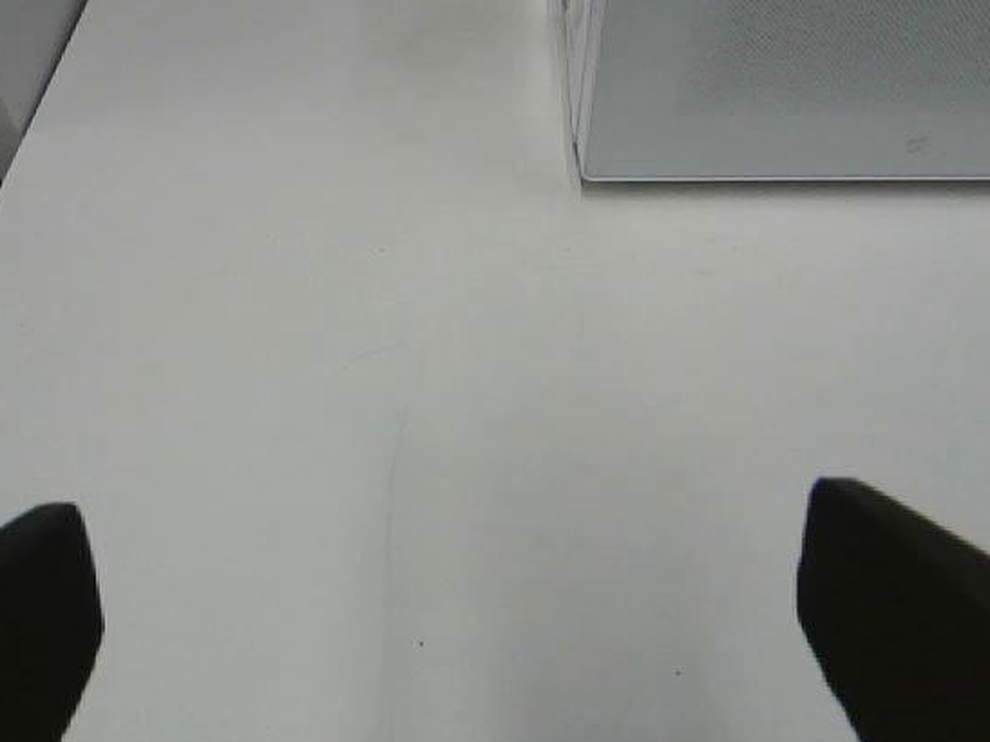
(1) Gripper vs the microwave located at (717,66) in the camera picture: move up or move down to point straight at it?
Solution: up
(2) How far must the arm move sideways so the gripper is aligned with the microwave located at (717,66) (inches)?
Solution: right 5.3 in
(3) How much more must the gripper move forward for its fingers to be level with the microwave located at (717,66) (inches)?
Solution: 14.1 in
